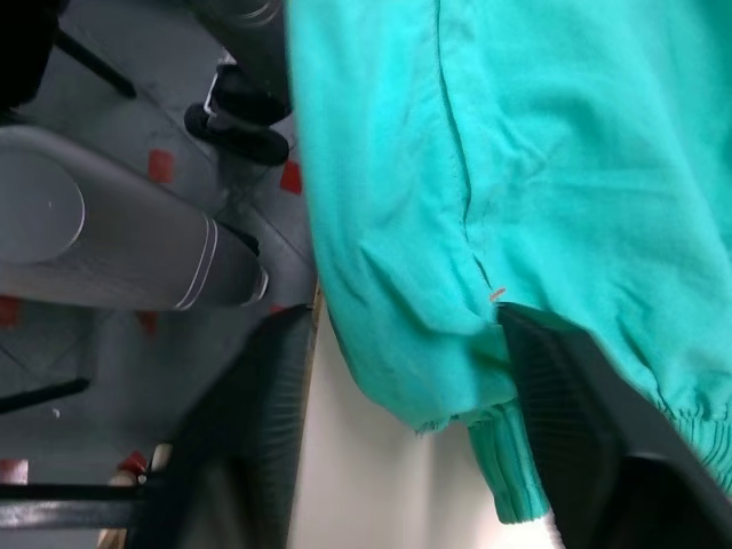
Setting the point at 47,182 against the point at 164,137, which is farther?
the point at 164,137

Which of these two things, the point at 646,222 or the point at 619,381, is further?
the point at 646,222

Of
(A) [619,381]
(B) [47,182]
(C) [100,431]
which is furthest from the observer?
(C) [100,431]

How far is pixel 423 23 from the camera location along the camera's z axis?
0.108m

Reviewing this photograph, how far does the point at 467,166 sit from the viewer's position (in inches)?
4.34

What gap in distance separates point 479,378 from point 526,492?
3.2cm

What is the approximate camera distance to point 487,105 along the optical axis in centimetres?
11.5

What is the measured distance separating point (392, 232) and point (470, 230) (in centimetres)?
2.5

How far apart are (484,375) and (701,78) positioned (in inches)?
4.22

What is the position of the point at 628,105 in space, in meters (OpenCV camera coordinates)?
(0.066, -0.042, 0.111)

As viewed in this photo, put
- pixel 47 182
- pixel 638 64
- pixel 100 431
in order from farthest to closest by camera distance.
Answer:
pixel 100 431, pixel 47 182, pixel 638 64

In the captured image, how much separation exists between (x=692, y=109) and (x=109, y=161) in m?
0.272

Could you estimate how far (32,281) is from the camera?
223 millimetres

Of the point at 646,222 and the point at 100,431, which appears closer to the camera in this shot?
the point at 646,222

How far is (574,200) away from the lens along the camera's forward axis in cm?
11.7

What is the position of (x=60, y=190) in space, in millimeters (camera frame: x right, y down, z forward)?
(-143, -40, 212)

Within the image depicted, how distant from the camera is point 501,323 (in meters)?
0.100

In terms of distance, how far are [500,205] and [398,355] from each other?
1.90 inches

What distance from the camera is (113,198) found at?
0.786ft

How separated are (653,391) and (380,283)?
0.251ft

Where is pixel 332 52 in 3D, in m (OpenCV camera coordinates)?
(-0.006, -0.044, 0.090)

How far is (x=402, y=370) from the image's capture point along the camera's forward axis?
0.316 feet

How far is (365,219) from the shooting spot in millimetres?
93
